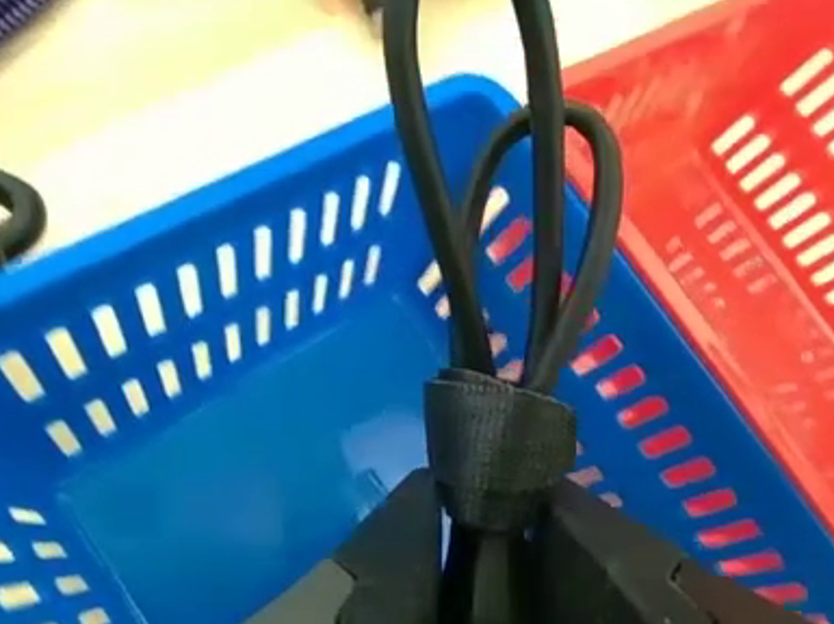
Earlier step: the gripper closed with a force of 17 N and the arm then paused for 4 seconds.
Q: Does the blue basket at (193, 451) lie left or right of the jaws?
A: Left, as far as I can tell.
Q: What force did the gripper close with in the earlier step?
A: The gripper closed with a force of 17 N.
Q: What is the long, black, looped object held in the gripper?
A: It is a black cable or cord.
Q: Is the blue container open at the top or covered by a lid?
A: The blue container is open at the top.
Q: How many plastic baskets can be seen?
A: Two plastic baskets can be seen.
